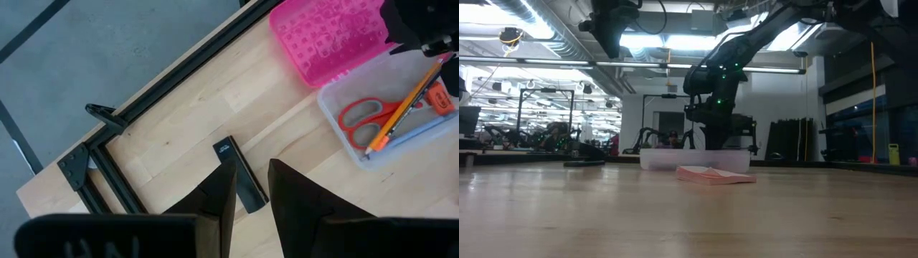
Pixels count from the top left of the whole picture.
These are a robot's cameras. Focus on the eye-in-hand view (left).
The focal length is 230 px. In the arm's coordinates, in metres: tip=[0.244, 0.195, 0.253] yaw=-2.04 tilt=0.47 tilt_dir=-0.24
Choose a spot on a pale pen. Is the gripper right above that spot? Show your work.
Pale pen: at (417, 131)
Going straight down, the gripper lands at: (258, 161)
Offset right in the image ~ 0.239 m
Offset up in the image ~ 0.044 m
Image right, in the arm's axes = (cos(yaw), sin(yaw)) = (cos(-2.04), sin(-2.04)) = (-0.452, -0.892)
Image up, in the arm's axes = (-sin(yaw), cos(yaw)) = (0.892, -0.452)
Move = offset right * image right + offset up * image up = 0.239 * (-0.452, -0.892) + 0.044 * (0.892, -0.452) = (-0.069, -0.233) m
Target = tip + move = (0.244, 0.195) + (-0.069, -0.233) = (0.175, -0.038) m
Distance to move = sqrt((-0.069)**2 + (-0.233)**2) = 0.243 m
Lined up (within 0.02 m)? 0.243 >= 0.02, so no
